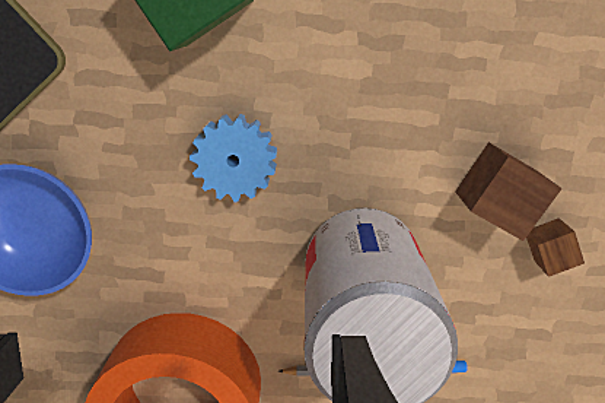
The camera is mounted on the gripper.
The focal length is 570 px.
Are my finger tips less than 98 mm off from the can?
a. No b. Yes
a
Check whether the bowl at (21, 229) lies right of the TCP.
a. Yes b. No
b
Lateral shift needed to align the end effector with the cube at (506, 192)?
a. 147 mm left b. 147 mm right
b
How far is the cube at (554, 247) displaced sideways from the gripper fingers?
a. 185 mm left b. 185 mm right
b
